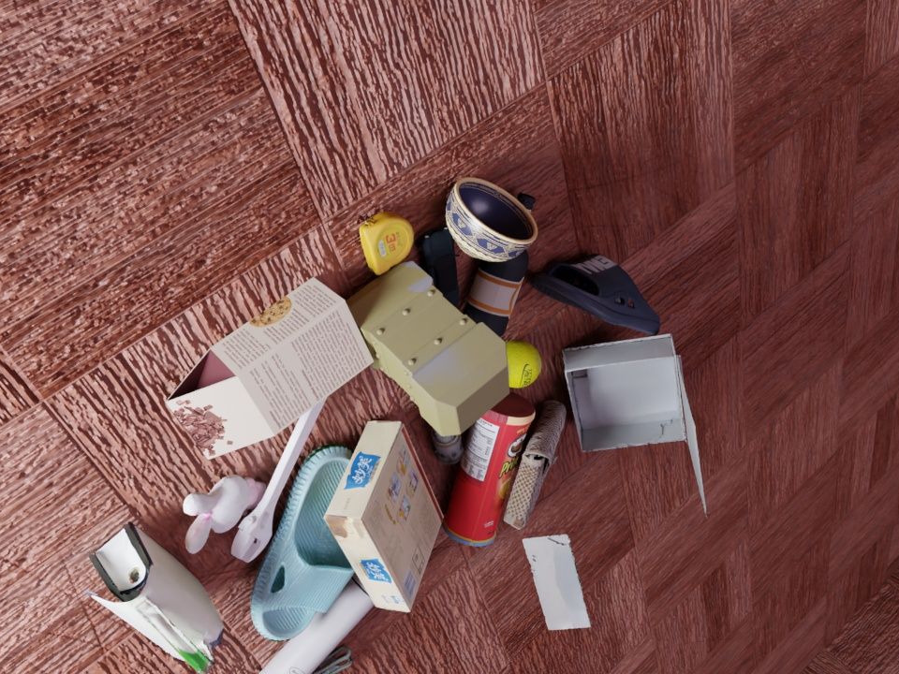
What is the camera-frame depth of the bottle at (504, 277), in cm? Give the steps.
Opposite edges: (530, 195), (482, 322)
Actual size parallel to the image plane ~ 17.2 cm
Apparent size = sqrt((530 - 482)**2 + (322 - 195)**2) = 136 px
Focal length ~ 860 px
Depth = focal length * actual size / apparent size = 860 * 17.2 / 136 = 108.8 cm
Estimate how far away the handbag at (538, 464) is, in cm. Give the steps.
Opposite edges: (559, 401), (510, 526)
Actual size parallel to the image plane ~ 19.4 cm
Apparent size = sqrt((559 - 510)**2 + (526 - 401)**2) = 134 px
Depth = focal length * actual size / apparent size = 860 * 19.4 / 134 = 124.5 cm
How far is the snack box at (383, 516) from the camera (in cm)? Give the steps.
Opposite edges: (375, 420), (408, 612)
Actual size parallel to the image plane ~ 25.1 cm
Apparent size = sqrt((408 - 375)**2 + (612 - 420)**2) = 195 px
Depth = focal length * actual size / apparent size = 860 * 25.1 / 195 = 110.7 cm
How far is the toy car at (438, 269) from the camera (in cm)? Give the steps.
Opposite edges: (438, 228), (456, 307)
Actual size parallel to the image plane ~ 9.8 cm
Apparent size = sqrt((456 - 438)**2 + (307 - 228)**2) = 81 px
Depth = focal length * actual size / apparent size = 860 * 9.8 / 81 = 104.0 cm
